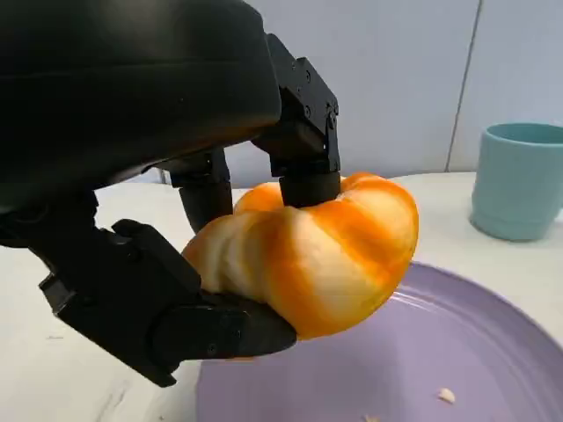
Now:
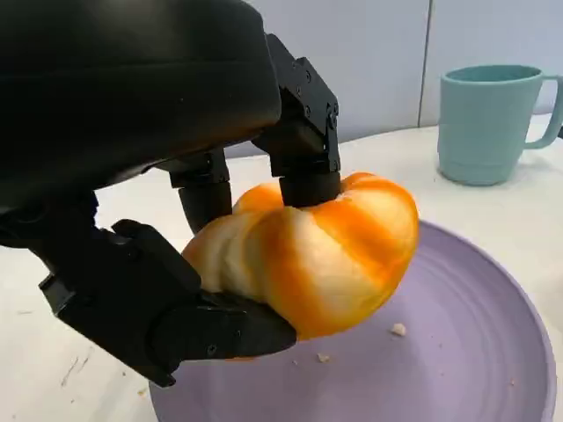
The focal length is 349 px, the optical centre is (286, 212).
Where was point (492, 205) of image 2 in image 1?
[526, 262]
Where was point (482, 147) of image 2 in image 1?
[519, 204]
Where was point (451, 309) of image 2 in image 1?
[497, 375]
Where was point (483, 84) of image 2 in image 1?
[526, 146]
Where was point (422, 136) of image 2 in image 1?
[452, 183]
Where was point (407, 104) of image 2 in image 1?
[437, 149]
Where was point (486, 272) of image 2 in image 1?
[534, 341]
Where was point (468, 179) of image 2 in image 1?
[501, 233]
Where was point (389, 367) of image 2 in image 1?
out of view
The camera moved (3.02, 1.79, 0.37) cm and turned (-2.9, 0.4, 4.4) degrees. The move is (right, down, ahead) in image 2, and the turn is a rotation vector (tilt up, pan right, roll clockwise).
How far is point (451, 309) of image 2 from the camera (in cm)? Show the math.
Match in image 1: (497, 375)
Lens distortion: small
Corrected for the turn = (497, 375) rotated by (2.9, -0.4, -4.4) degrees = (500, 337)
Shift in x = 500 - 451 = 49 px
Pixels from centre = 500 - 286 = 214 px
Depth = (focal length * move right - pixels from centre * move ahead) / shift = (349 * 3.02 - 214 * 0.37) / 49 = (1053.98 - 79.18) / 49 = 974.8 / 49 = 19.9 cm
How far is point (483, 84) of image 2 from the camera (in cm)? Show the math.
Match in image 1: (526, 146)
Lens distortion: small
Corrected for the turn = (526, 146) rotated by (2.9, -0.4, -4.4) degrees = (519, 110)
Shift in x = 519 - 483 = 36 px
Pixels from centre = 519 - 286 = 233 px
Depth = (focal length * move right - pixels from centre * move ahead) / shift = (349 * 3.02 - 233 * 0.37) / 36 = (1053.98 - 86.21) / 36 = 967.77 / 36 = 26.9 cm
